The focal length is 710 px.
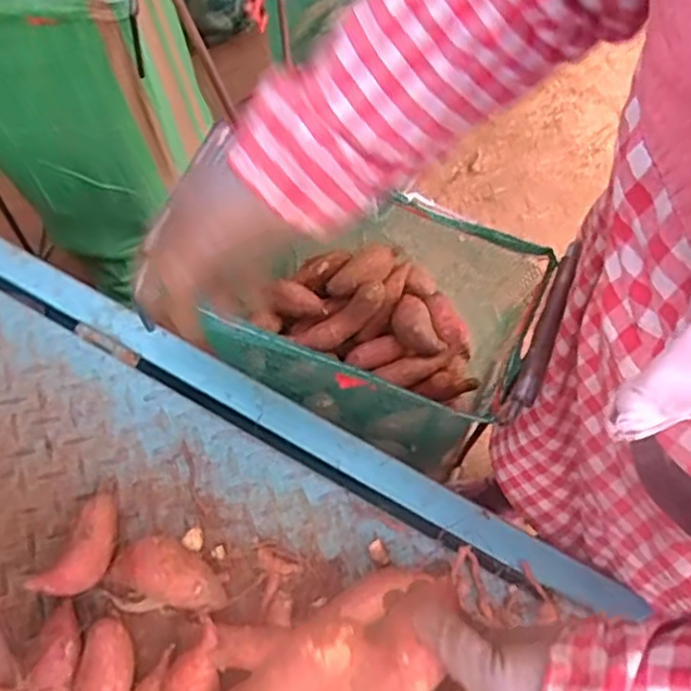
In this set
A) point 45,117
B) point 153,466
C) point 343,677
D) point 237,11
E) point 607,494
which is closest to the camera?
point 343,677

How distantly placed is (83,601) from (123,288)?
2.401 feet

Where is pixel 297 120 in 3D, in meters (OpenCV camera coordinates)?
(-0.029, -0.135, 0.421)

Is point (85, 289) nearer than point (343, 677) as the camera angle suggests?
No

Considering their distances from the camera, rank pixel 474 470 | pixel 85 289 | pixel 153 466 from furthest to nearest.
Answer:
pixel 474 470 → pixel 85 289 → pixel 153 466

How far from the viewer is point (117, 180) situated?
1.04 m

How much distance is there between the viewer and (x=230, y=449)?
68.8cm

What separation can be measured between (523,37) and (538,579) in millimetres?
477

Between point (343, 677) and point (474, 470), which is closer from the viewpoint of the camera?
point (343, 677)

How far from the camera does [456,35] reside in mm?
391

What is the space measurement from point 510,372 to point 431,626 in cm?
29.3

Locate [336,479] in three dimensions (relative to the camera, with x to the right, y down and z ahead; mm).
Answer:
(-9, 129, 680)

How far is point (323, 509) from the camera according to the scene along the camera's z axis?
66.6 centimetres

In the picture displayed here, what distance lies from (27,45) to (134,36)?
158 mm

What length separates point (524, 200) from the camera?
146.8cm

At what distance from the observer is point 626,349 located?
34.5 cm

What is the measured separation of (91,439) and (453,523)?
1.173 feet

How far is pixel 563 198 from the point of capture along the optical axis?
1.48 metres

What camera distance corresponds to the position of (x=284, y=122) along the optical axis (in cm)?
43.1

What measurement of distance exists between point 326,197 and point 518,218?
1109 mm

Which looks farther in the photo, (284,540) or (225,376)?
(225,376)

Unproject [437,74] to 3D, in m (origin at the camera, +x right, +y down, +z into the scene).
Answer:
(0.053, -0.156, 0.406)

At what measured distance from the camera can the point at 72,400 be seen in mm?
701
